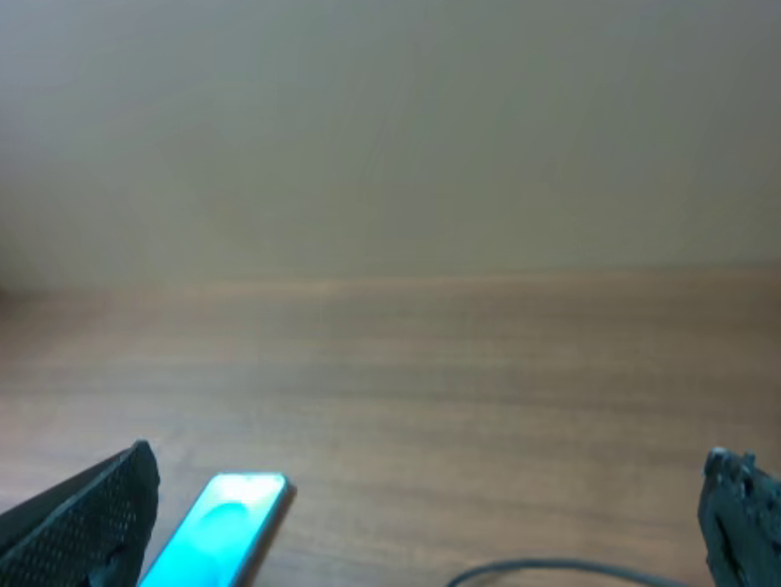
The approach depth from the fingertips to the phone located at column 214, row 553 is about 18.9 cm.
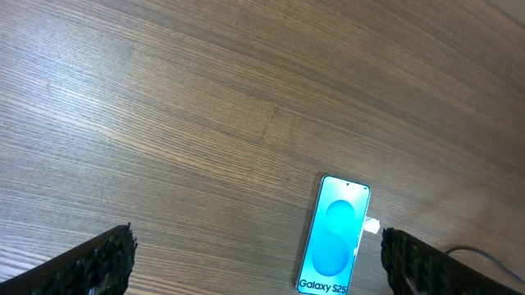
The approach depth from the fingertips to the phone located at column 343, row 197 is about 20.0 cm.
